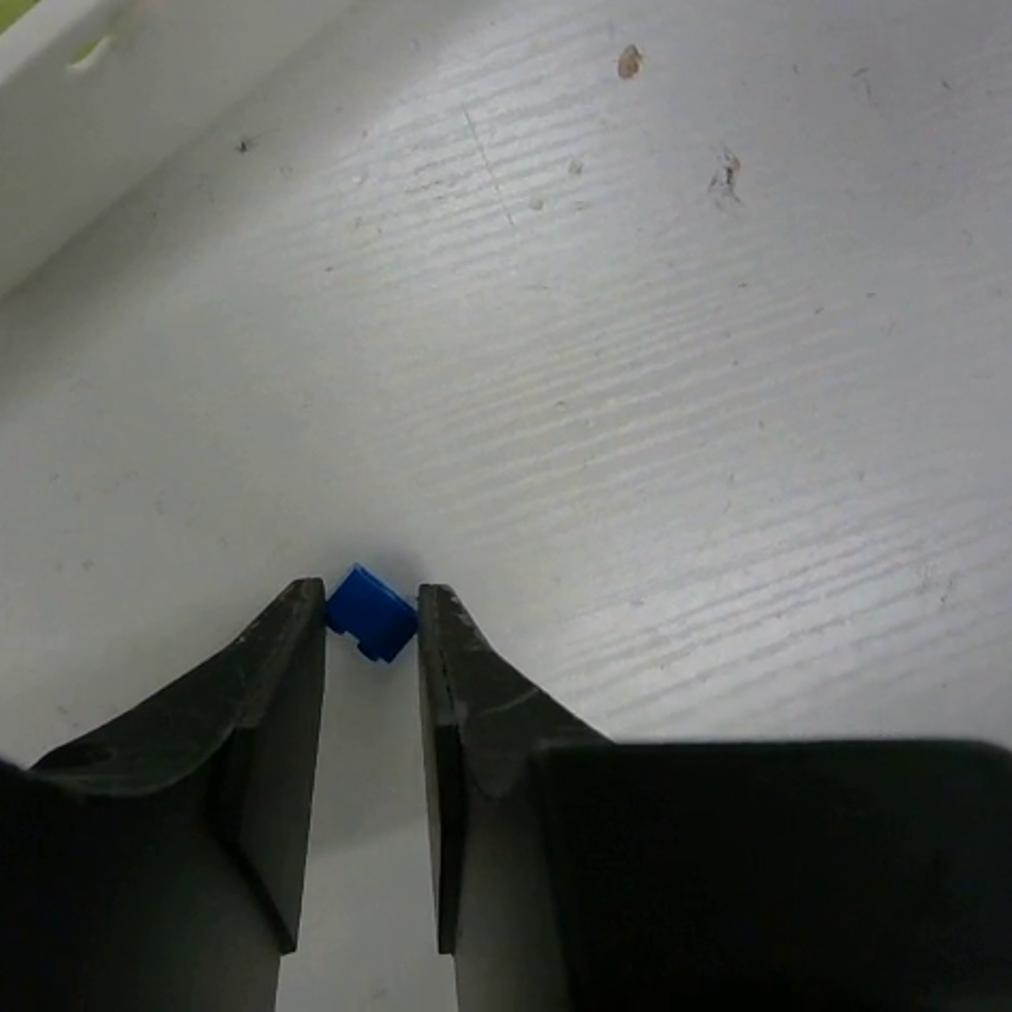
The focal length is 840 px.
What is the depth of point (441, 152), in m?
0.150
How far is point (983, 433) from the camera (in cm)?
15.6
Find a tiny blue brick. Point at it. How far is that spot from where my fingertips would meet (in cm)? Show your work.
Where the fingertips would meet: at (385, 601), depth ≈ 14.9 cm
Tiny blue brick: at (366, 610), depth ≈ 14.9 cm
Forward = object depth − fingertip depth = 14.9 − 14.9 = 0.0 cm
Right of the fingertips ≈ -0.3 cm
Down from the fingertips ≈ 0.2 cm
Straight-line distance = √(forward² + right² + down²) = √(0.0² + (-0.3)² + 0.2²) = 0.4 cm
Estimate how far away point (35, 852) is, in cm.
3.8
